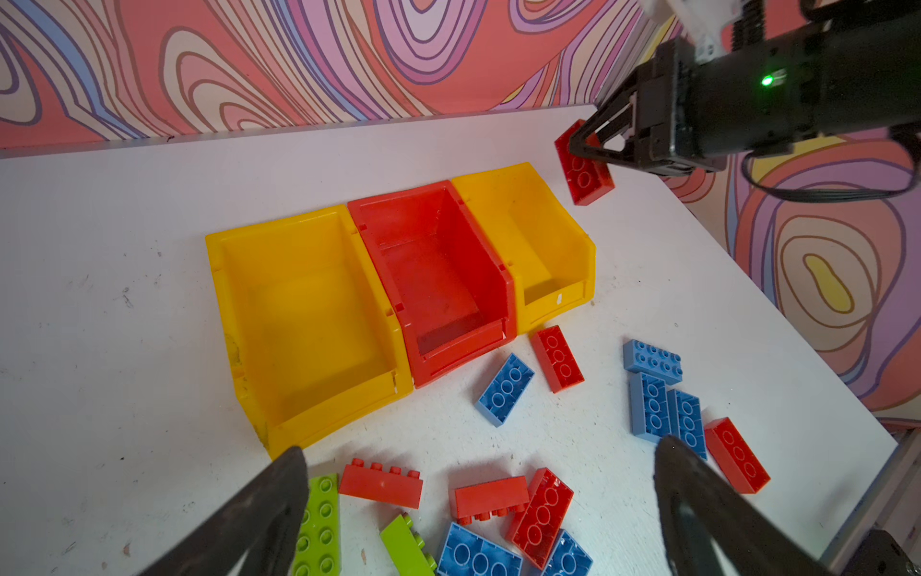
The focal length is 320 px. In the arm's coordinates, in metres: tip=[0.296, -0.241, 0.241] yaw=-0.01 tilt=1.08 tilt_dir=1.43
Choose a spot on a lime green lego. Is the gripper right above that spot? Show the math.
Lime green lego: at (404, 543)
Where the gripper would land: (400, 501)
Offset right in the image ≈ 0.005 m
Offset up in the image ≈ -0.024 m
Image right, in the arm's axes = (cos(yaw), sin(yaw)) = (cos(-0.01), sin(-0.01)) = (1.000, -0.010)
Image up, in the arm's axes = (-sin(yaw), cos(yaw)) = (0.010, 1.000)
Move = offset right * image right + offset up * image up = 0.005 * (1.000, -0.010) + (-0.024) * (0.010, 1.000) = (0.005, -0.024) m
Target = tip + move = (0.296, -0.241) + (0.005, -0.024) = (0.301, -0.265) m
Distance to move = sqrt(0.005^2 + (-0.024)^2) = 0.025 m
Lined up (within 0.02 m)? 0.025 >= 0.02, so no
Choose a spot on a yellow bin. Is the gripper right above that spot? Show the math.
Yellow bin: at (312, 327)
Where the gripper would land: (400, 501)
Offset right in the image ≈ -0.103 m
Offset up in the image ≈ 0.144 m
Image right, in the arm's axes = (cos(yaw), sin(yaw)) = (cos(-0.01), sin(-0.01)) = (1.000, -0.010)
Image up, in the arm's axes = (-sin(yaw), cos(yaw)) = (0.010, 1.000)
Move = offset right * image right + offset up * image up = -0.103 * (1.000, -0.010) + 0.144 * (0.010, 1.000) = (-0.102, 0.145) m
Target = tip + move = (0.296, -0.241) + (-0.102, 0.145) = (0.194, -0.096) m
Distance to move = sqrt((-0.102)^2 + 0.145^2) = 0.177 m
Lined up (within 0.02 m)? 0.177 >= 0.02, so no
